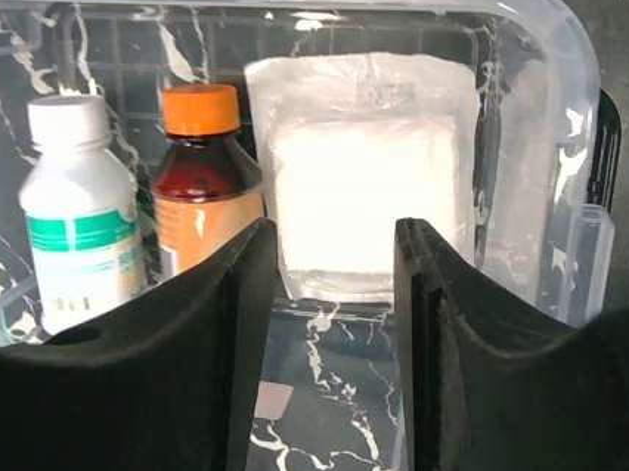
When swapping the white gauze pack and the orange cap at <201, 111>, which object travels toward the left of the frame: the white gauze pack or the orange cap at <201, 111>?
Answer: The white gauze pack.
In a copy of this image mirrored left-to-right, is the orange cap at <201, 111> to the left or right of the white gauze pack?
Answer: Right.
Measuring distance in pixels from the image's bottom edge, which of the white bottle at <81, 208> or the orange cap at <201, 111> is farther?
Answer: The orange cap.
